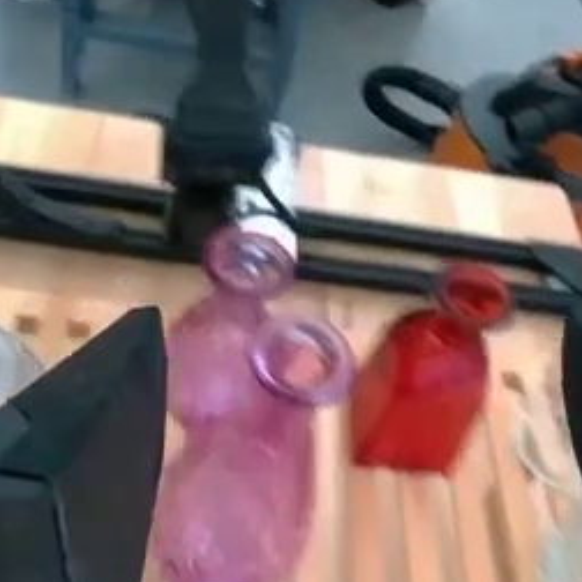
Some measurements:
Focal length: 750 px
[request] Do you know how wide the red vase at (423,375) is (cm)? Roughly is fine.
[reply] 5 centimeters
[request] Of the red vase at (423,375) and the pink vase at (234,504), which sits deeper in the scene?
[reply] The red vase
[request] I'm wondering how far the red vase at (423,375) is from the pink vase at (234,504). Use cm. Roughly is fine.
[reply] 10 centimeters
